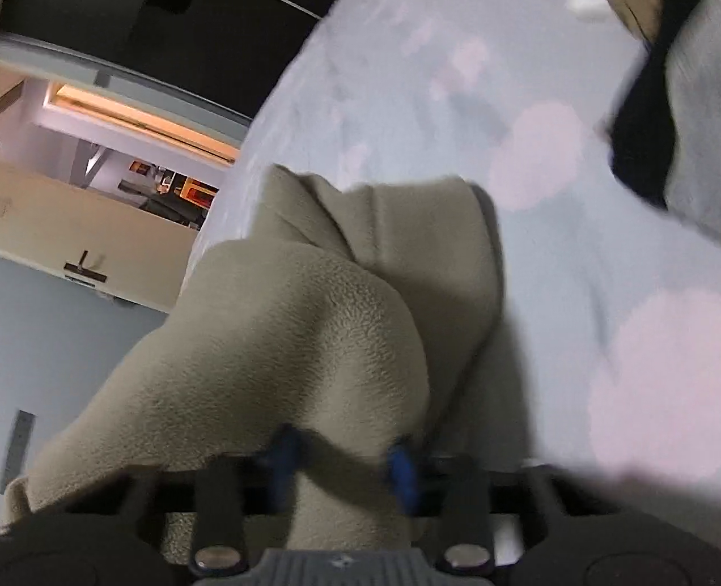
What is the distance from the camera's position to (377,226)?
0.219 m

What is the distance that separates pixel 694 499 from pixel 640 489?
2.4 centimetres

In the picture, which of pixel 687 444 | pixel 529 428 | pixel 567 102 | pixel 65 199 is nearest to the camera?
pixel 687 444

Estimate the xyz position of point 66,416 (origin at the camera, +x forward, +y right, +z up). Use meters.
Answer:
(1.455, -1.289, -0.508)

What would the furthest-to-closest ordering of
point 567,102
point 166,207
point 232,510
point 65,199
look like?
point 166,207 → point 65,199 → point 567,102 → point 232,510

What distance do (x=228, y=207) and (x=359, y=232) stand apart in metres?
0.957

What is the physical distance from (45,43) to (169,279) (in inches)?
62.60

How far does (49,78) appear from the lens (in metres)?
1.606

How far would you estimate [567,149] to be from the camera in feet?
0.691

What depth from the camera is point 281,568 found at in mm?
50

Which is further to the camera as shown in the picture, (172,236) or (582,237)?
(172,236)

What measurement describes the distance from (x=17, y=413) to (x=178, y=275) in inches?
45.30

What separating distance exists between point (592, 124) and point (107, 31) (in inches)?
91.87

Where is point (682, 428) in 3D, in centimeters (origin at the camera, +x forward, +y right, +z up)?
(11.4, 11.7, -4.6)

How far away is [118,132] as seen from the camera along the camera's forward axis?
273.7 centimetres

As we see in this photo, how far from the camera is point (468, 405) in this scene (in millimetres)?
208

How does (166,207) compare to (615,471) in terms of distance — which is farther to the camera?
(166,207)

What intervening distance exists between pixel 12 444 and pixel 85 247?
3.614 feet

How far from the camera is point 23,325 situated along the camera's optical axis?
1.515m

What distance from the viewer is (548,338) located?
18.3 centimetres

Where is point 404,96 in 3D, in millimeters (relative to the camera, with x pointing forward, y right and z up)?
(416, 47, 212)

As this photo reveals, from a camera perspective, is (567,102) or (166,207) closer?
(567,102)

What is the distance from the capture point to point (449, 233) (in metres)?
0.227
